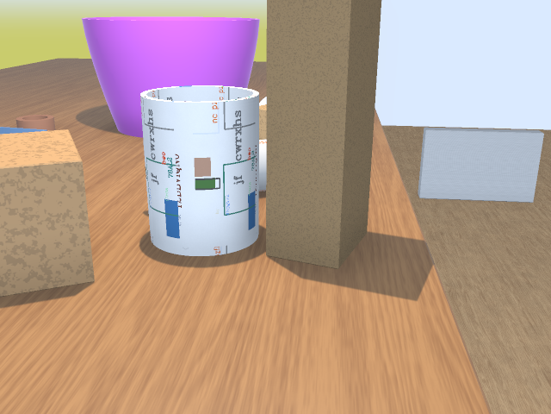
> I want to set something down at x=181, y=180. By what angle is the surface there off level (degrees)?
90
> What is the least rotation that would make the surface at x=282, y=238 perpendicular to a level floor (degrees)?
0
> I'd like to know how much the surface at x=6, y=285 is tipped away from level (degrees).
90
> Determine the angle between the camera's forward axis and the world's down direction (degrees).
71
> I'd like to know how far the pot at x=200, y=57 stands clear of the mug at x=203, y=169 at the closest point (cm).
25.3
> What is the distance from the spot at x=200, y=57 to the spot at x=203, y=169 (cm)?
35.8
